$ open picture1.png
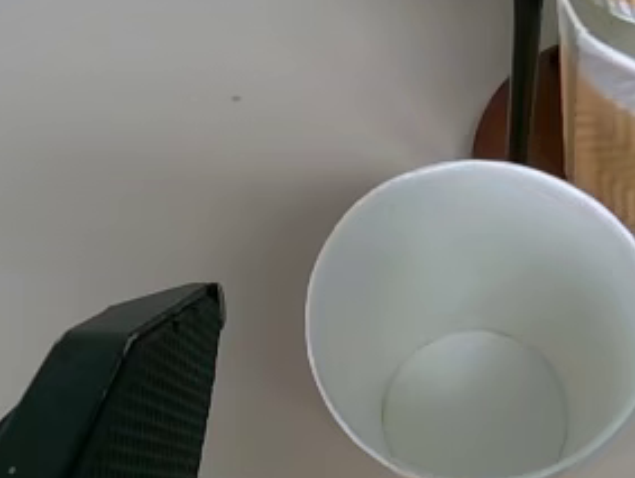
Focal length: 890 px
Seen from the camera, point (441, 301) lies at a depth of 248 mm.
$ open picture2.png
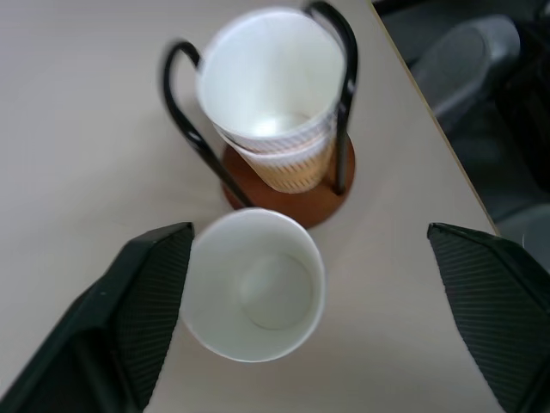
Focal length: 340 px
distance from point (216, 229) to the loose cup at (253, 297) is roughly 85 mm
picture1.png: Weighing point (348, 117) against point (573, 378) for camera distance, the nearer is point (573, 378).
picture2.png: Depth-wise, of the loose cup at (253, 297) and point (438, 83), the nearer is the loose cup at (253, 297).
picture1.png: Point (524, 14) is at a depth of 190 mm.
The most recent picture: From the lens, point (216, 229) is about 183 mm away.
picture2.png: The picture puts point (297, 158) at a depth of 184 mm.
